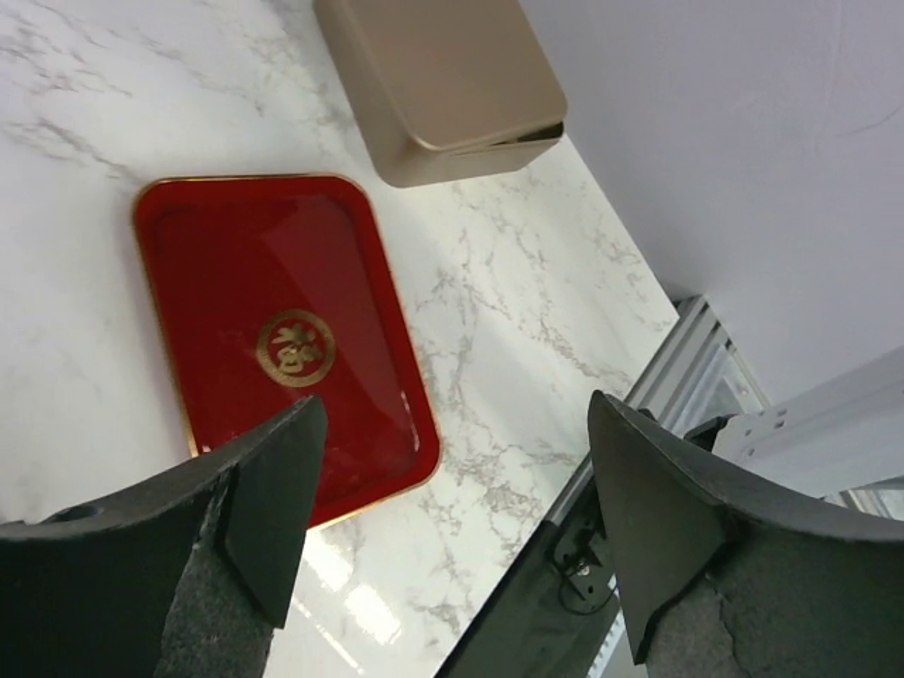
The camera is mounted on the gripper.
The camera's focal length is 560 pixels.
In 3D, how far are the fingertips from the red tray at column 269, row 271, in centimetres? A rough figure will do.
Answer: 28
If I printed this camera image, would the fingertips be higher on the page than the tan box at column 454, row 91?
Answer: no
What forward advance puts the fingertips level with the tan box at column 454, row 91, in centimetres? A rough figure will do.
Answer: 35
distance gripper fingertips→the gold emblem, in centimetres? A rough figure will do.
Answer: 26
